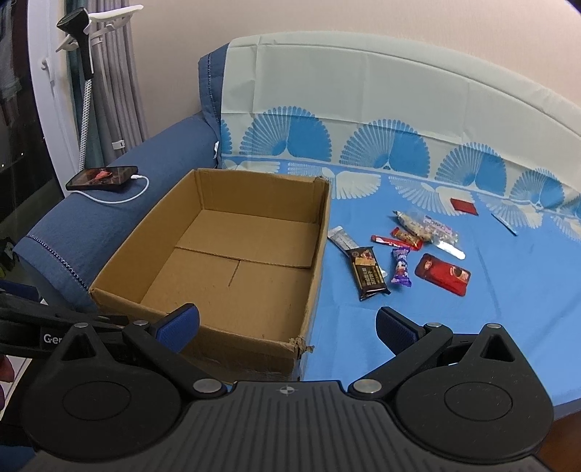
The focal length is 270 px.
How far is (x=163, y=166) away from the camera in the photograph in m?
0.55

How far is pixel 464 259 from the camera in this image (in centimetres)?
50.3

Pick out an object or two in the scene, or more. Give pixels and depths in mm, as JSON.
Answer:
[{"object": "small red card", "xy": [463, 206], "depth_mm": 653}, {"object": "purple candy", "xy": [400, 267], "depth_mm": 461}, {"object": "phone", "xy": [103, 177], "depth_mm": 434}, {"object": "red flat packet", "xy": [442, 272], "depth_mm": 473}, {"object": "small red bar", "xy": [408, 238], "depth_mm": 548}, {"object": "empty brown cardboard box", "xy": [225, 254], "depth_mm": 491}]

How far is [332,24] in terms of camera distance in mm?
672

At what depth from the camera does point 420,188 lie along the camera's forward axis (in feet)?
2.34

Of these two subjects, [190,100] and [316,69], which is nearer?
[316,69]

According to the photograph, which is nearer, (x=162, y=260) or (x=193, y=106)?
(x=162, y=260)

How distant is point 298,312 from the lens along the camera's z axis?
39.7 centimetres

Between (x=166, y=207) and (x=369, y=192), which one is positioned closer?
(x=166, y=207)

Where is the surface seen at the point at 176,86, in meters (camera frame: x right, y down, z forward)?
(-0.457, -0.635, 0.907)

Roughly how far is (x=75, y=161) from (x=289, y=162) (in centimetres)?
95.5

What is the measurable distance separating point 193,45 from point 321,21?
1.593 feet

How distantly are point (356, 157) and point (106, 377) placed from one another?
79.9 centimetres

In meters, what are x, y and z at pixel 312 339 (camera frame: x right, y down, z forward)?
(0.036, 0.143, 0.388)

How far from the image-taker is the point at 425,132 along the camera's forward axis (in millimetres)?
674

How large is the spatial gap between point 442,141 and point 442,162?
0.07 meters

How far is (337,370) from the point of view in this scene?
344mm

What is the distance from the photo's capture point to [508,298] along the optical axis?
0.41m
